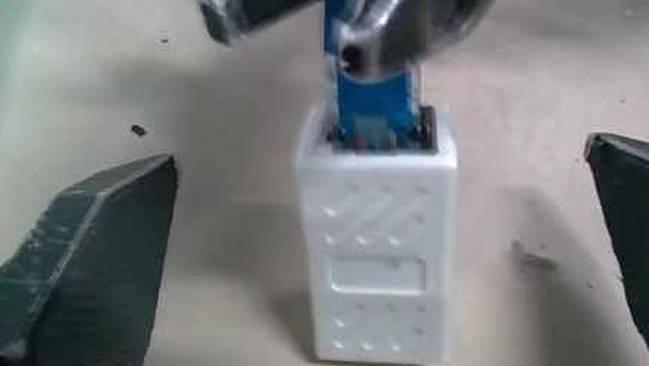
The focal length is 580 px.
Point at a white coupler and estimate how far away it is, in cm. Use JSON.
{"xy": [379, 231], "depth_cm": 8.0}
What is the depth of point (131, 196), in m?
0.080
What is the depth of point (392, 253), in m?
0.081
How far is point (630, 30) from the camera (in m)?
0.145
